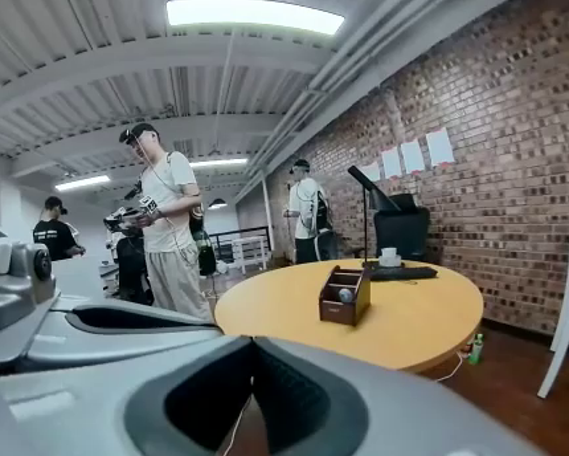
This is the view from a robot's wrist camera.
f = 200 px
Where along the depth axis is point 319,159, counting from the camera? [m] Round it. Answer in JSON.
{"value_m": 3.3}
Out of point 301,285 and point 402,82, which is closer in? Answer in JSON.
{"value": "point 301,285"}
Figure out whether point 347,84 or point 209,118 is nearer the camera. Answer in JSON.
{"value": "point 347,84"}
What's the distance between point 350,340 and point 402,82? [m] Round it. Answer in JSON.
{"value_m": 2.4}
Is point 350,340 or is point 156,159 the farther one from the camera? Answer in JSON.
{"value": "point 156,159"}
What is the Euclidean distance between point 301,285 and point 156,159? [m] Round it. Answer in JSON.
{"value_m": 1.2}
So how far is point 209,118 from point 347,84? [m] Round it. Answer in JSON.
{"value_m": 2.2}
